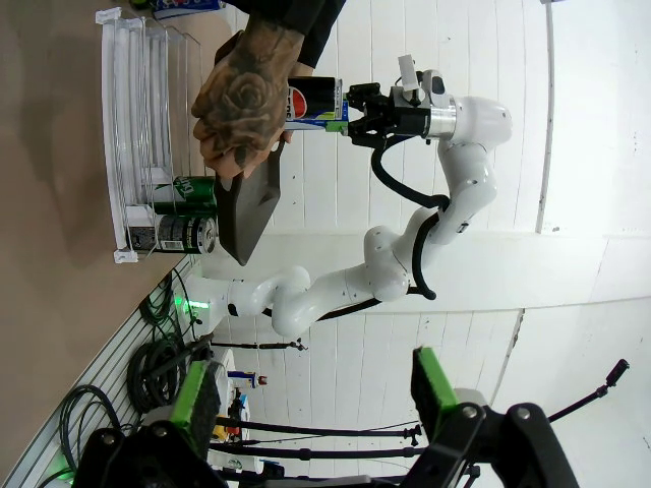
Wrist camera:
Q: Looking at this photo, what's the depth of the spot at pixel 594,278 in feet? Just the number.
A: 7.6
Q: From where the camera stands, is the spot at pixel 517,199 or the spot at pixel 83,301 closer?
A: spot at pixel 83,301
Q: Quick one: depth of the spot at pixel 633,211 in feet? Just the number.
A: 6.9
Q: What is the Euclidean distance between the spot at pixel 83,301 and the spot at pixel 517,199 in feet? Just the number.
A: 7.8
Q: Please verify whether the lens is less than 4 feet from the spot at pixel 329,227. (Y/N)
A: N.
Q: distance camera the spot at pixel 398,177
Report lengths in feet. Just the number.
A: 7.0
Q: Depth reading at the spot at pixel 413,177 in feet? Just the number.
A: 7.0
